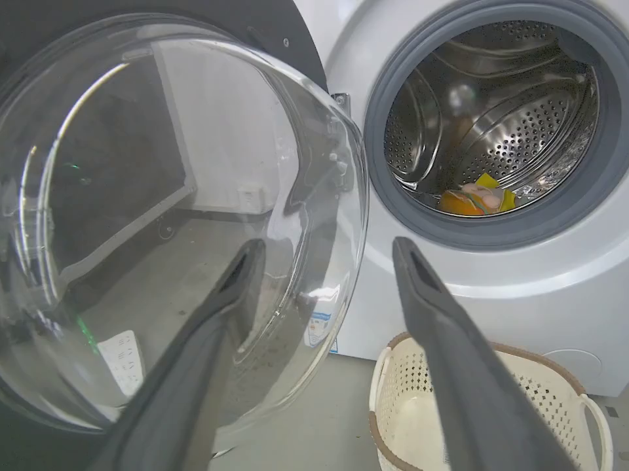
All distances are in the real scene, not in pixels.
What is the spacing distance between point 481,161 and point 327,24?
556mm

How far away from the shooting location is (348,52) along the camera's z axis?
40.0 cm

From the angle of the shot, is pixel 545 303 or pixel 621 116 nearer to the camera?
pixel 621 116

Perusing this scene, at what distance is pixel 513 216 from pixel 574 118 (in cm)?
29.8

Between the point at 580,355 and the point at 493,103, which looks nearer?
the point at 580,355

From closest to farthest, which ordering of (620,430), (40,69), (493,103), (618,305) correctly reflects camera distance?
(40,69)
(618,305)
(620,430)
(493,103)

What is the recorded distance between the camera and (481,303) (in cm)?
51.3

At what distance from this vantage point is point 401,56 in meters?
0.385

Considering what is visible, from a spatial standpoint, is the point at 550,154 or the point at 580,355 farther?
the point at 550,154

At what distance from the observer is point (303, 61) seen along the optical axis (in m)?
0.320

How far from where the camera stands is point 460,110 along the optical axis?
0.726 metres

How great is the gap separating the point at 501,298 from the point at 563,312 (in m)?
0.097

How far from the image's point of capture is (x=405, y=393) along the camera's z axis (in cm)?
60.8

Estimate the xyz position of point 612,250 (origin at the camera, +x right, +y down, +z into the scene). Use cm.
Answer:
(42.2, 2.2, 41.8)

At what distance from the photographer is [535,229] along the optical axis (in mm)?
443

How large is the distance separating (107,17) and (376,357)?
25.84 inches

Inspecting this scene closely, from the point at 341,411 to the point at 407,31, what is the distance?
2.101ft

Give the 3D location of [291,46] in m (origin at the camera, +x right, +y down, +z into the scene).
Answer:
(-0.022, -0.180, 0.299)

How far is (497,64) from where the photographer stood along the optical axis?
0.632 metres

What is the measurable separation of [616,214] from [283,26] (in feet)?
1.573

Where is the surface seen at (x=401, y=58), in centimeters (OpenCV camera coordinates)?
(10.8, -22.1, 38.6)

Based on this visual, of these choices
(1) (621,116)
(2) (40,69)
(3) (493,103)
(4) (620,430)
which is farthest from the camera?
(3) (493,103)

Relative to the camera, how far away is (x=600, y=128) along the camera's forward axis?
37.8 centimetres
